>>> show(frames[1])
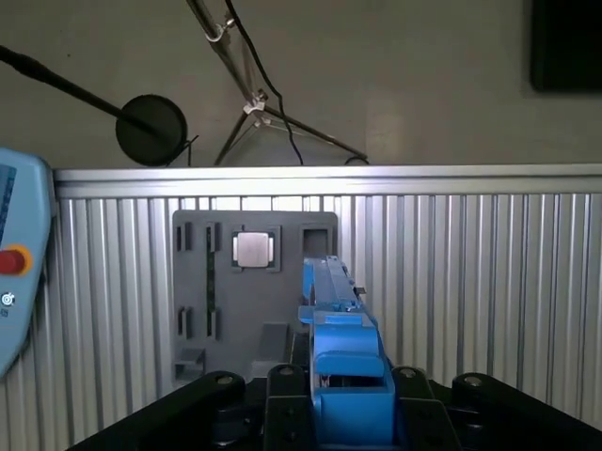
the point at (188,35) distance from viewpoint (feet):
4
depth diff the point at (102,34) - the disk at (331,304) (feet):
4
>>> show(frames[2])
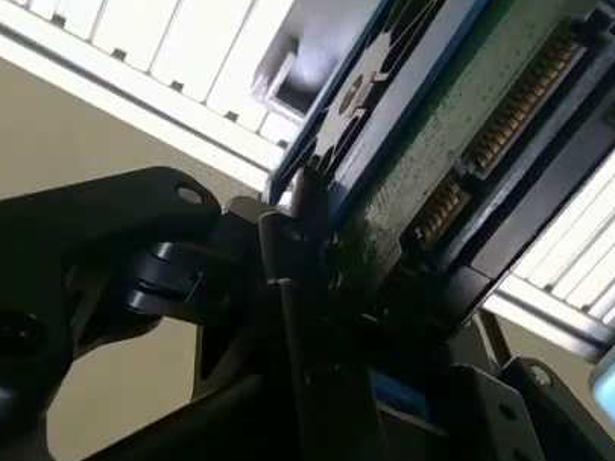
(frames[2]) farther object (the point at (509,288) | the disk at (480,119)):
point at (509,288)
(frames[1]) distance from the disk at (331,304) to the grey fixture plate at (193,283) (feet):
1
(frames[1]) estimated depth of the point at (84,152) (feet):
4
